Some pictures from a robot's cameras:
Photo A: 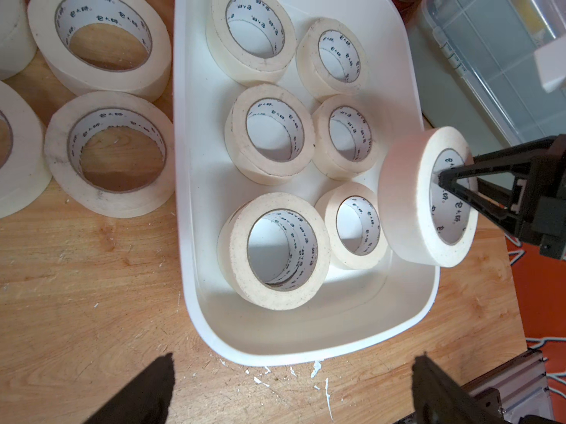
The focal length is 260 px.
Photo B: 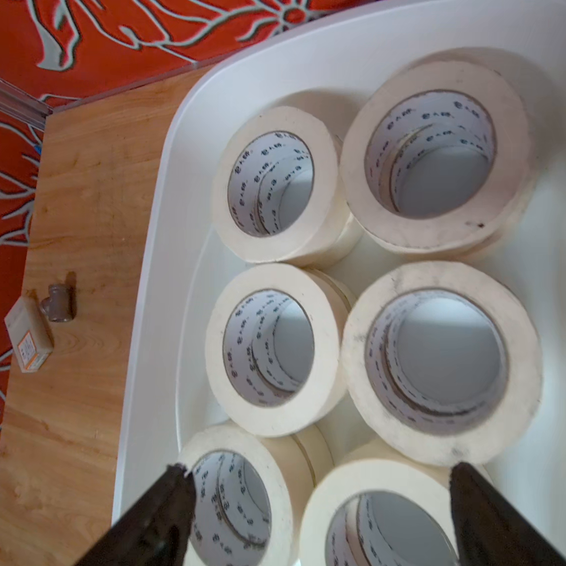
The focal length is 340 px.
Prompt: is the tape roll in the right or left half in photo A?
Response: Left

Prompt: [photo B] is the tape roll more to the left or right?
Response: Right

